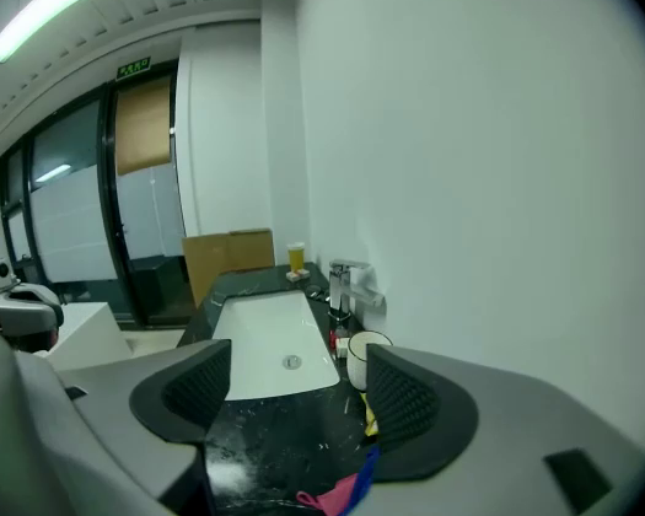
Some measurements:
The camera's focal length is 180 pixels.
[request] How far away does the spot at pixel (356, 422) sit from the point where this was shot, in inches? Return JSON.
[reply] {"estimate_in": 9.4}
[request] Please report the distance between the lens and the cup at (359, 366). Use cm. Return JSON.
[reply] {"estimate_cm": 27.2}
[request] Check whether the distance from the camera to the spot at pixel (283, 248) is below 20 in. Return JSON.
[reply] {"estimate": false}
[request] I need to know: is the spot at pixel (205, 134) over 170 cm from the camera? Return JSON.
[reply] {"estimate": false}
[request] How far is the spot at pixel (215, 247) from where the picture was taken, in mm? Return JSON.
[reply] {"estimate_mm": 1136}
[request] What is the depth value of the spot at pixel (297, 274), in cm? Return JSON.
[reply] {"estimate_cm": 77.1}
